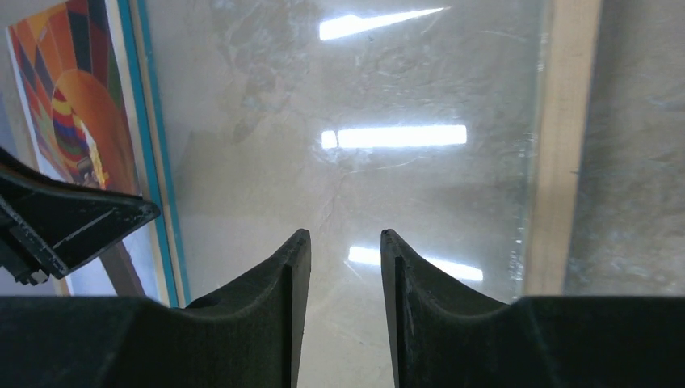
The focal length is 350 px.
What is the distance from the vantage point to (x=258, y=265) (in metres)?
0.100

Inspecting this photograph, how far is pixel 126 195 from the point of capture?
0.994ft

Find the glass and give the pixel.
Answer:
(388, 81)

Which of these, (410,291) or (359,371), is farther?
(359,371)

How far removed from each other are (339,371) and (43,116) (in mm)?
504

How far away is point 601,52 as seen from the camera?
0.443ft

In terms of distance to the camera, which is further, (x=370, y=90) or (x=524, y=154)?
(x=370, y=90)

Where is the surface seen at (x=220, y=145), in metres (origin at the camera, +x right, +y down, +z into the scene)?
(-0.101, -0.043, 0.275)

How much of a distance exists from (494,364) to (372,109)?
16.9cm

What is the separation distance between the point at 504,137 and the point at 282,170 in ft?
0.473

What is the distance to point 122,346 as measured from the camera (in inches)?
1.23

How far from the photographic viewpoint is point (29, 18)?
1.347ft

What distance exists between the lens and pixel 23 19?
0.420 m

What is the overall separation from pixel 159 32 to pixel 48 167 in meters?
0.353

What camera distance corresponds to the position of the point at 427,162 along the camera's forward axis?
7.29 inches

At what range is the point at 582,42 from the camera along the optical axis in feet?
0.451

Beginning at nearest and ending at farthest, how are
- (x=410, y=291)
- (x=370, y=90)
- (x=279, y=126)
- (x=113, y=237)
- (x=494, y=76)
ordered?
(x=410, y=291), (x=494, y=76), (x=370, y=90), (x=279, y=126), (x=113, y=237)

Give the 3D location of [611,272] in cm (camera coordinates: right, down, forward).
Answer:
(11.4, 3.2, 15.0)
